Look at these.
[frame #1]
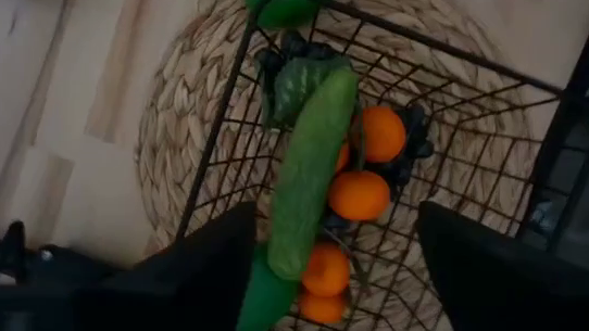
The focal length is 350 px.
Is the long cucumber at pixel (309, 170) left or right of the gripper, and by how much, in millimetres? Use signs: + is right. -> -10
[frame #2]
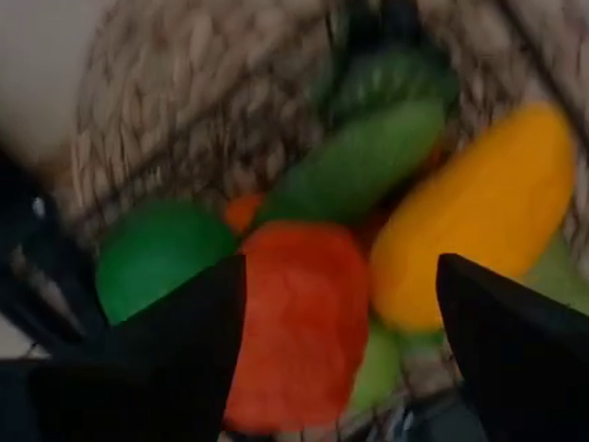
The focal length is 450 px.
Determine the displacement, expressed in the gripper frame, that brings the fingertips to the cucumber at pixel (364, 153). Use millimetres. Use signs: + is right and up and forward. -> [15, 9, 86]
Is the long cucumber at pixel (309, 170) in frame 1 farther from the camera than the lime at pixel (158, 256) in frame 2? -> Yes
